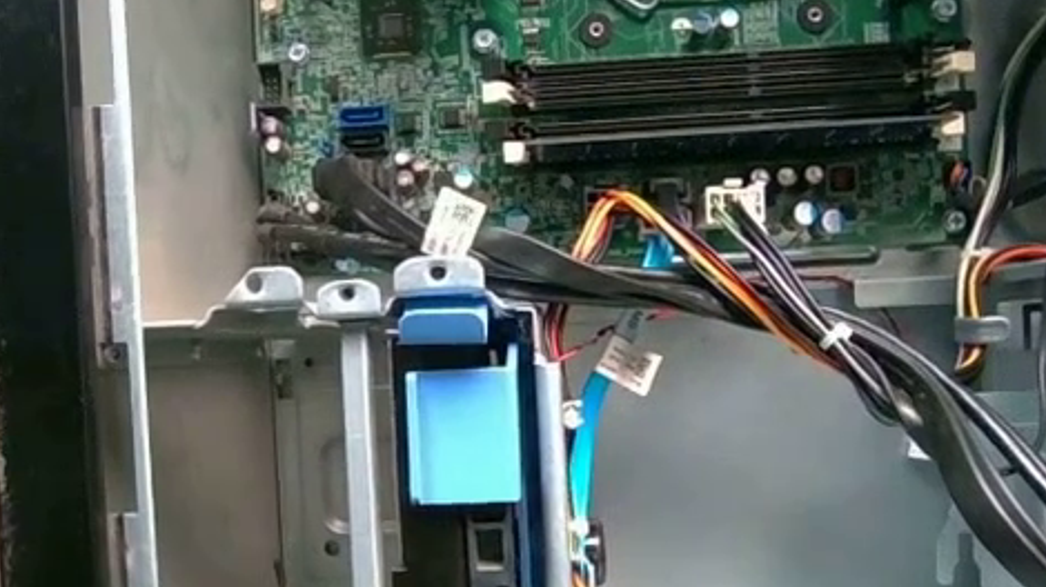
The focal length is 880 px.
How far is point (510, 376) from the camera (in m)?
0.171
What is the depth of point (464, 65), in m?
0.308
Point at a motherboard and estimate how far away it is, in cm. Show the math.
Position in the image: (535, 16)
Endpoints: (257, 40), (964, 40)
Apparent span = 964 - 257 = 707 px
True span ≈ 24.3 cm
Depth = focal length · true span / apparent span = 880 · 24.3 / 707 = 30.2 cm
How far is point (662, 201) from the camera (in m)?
0.268
